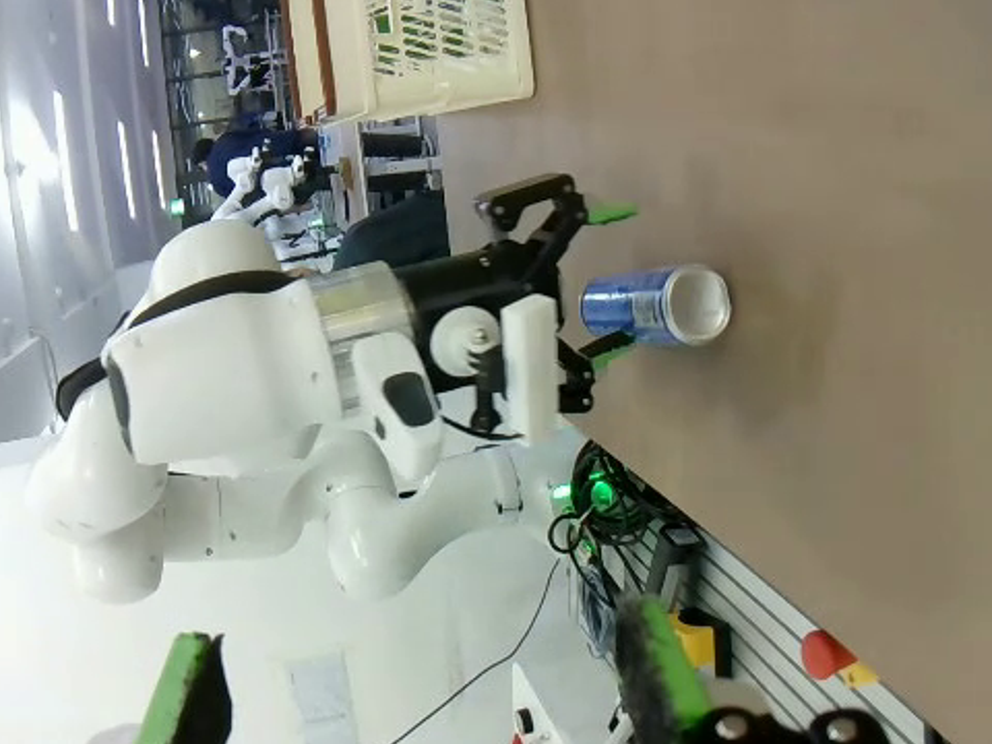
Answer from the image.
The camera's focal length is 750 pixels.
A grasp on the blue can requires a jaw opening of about 5 cm.
